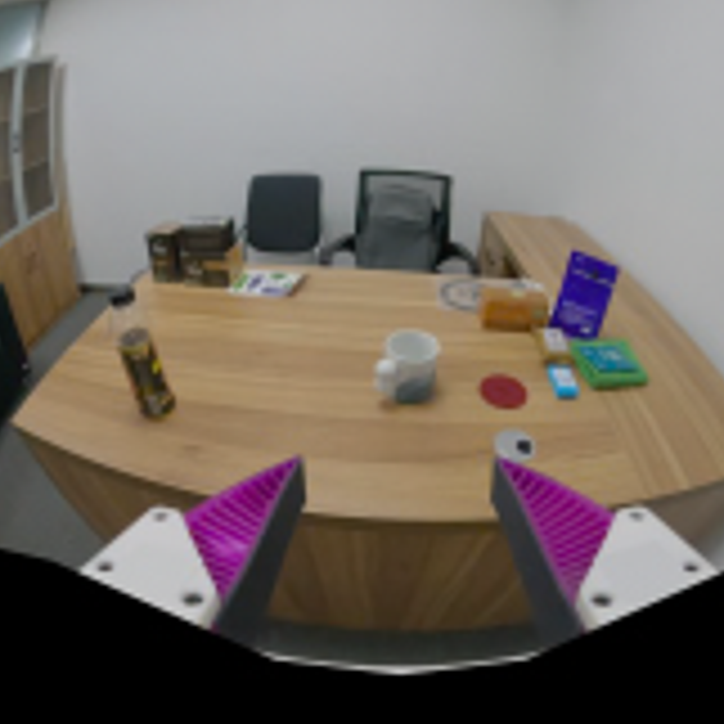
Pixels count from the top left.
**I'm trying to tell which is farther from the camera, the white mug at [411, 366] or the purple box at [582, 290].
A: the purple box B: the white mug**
A

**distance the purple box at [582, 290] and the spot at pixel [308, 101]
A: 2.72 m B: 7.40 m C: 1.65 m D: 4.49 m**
C

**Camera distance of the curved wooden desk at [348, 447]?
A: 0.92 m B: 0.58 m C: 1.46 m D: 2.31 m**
B

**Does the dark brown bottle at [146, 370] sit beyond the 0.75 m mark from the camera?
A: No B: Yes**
A

